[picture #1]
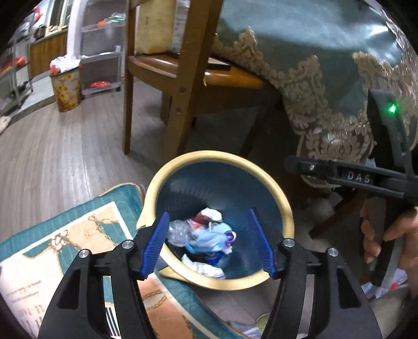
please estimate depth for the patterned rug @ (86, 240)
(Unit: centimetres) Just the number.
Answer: 17.4
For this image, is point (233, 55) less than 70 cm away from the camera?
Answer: Yes
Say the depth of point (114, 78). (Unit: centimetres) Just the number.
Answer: 96.6
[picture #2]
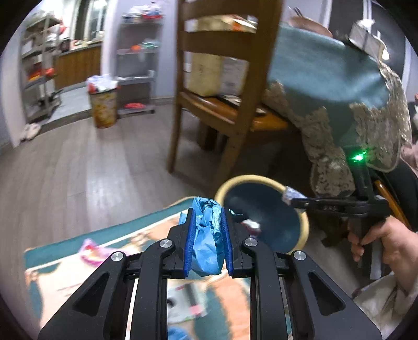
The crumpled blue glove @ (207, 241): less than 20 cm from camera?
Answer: Yes
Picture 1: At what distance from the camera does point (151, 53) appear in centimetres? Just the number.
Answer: 29.1
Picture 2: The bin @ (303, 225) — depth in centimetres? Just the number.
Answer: 35.4
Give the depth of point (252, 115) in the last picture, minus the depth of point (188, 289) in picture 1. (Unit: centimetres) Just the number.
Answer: 15.2
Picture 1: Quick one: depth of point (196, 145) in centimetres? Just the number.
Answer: 74.8
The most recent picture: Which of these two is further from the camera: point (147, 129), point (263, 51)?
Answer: point (147, 129)
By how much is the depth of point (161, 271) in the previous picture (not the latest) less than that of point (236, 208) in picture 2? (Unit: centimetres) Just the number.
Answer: 33.8
